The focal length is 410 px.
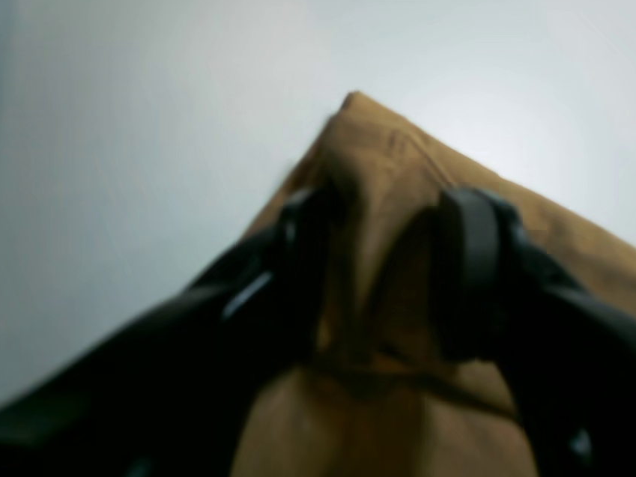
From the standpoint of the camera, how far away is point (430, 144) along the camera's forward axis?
0.434ft

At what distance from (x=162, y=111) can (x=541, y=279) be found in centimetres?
12.3

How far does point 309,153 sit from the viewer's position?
140 millimetres

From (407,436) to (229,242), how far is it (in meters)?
0.076

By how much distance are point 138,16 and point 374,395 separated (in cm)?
14.5

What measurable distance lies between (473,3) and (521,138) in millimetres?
67

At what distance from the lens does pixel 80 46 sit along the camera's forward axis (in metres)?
0.144

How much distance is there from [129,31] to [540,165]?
0.503 feet

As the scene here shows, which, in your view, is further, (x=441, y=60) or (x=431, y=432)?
(x=441, y=60)

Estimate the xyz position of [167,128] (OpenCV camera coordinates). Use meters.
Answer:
(-0.046, -0.035, 0.138)

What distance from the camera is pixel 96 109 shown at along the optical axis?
0.138 m

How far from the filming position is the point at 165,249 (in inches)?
5.02

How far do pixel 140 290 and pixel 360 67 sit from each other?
10.6 centimetres

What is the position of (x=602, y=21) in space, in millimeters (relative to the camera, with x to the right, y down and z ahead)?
(135, -104, 174)

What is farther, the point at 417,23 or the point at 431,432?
the point at 417,23

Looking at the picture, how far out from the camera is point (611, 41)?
17.0 centimetres

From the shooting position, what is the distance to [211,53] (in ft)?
0.485

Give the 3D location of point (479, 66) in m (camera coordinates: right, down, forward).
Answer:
(0.066, -0.071, 0.158)

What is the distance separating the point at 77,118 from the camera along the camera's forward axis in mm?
137

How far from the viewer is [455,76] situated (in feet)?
0.508

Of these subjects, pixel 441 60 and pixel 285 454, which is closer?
pixel 285 454
